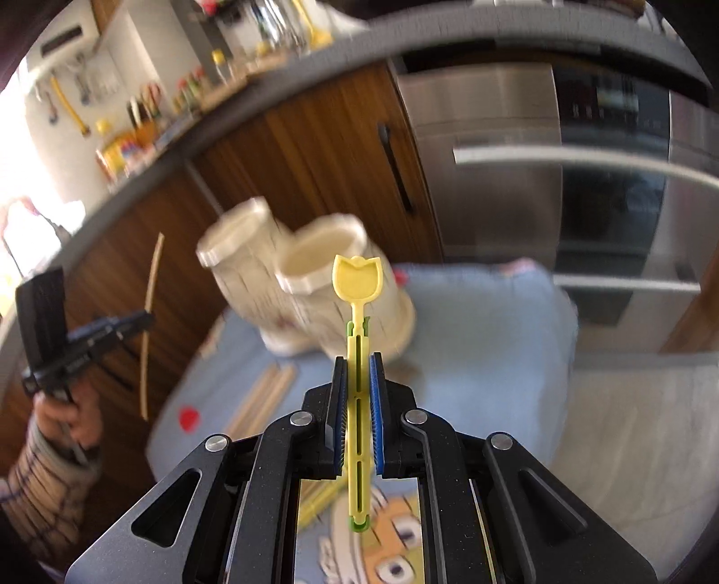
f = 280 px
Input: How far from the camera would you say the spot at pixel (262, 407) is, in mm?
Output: 271mm.
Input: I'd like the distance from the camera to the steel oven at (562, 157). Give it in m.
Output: 0.224m.
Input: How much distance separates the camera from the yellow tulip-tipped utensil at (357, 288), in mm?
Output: 127mm.
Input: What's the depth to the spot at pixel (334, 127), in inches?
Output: 13.7in.
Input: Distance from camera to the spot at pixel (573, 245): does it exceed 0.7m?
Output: No.
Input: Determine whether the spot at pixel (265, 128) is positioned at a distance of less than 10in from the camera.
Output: No.
